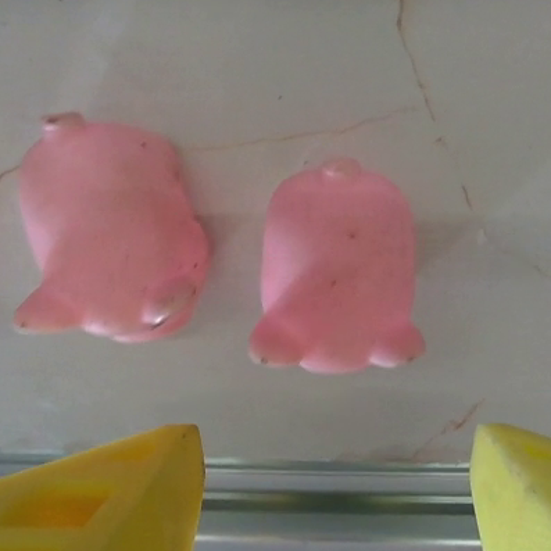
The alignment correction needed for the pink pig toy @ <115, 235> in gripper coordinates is 41 mm left and 31 mm up.
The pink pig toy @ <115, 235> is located 56 mm from the end effector's fingertips.
